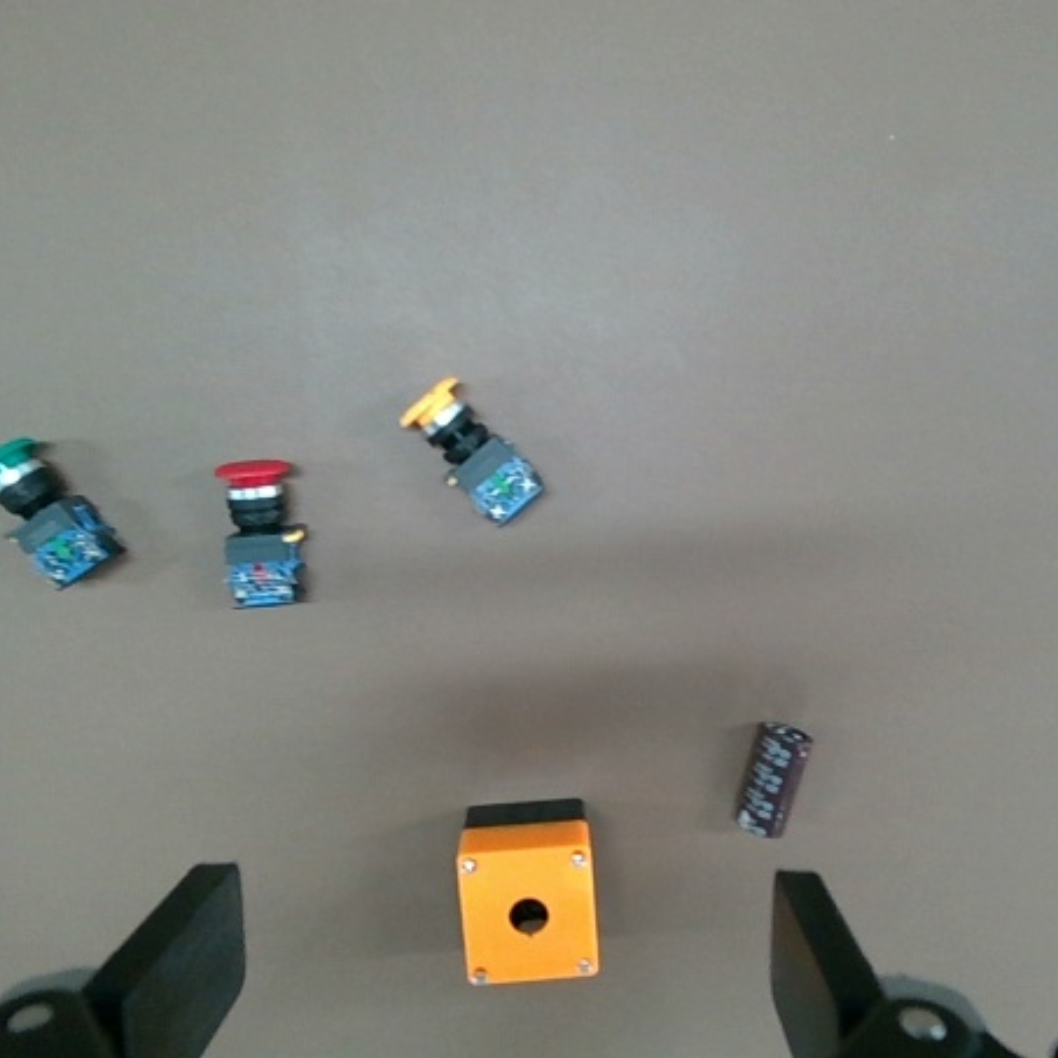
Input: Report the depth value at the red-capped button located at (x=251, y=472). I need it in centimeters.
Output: ~47.7 cm
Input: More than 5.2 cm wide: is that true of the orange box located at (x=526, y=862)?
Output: Yes
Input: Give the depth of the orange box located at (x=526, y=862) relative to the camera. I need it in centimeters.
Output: ~48.8 cm
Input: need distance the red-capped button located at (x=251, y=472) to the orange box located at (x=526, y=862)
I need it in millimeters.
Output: ~255 mm
